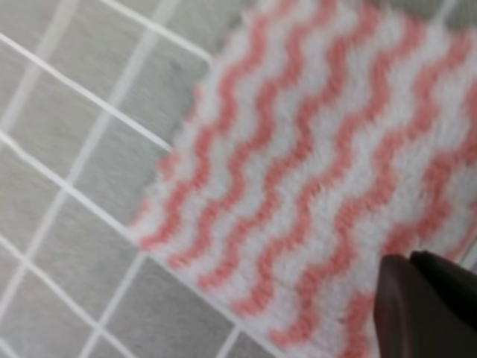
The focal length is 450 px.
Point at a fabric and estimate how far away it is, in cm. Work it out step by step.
Pixel: (323, 158)
Opposite edges: (252, 327), (408, 18)
Span in pixels = √((408 − 252)² + (327 − 18)²) = 346 px
Actual span ≈ 11.8 cm
Distance = focal length × actual span ÷ span in pixels = 450 × 11.8 ÷ 346 = 15.3 cm
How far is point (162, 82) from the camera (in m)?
0.183
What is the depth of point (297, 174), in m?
0.161
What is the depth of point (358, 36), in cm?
15.5
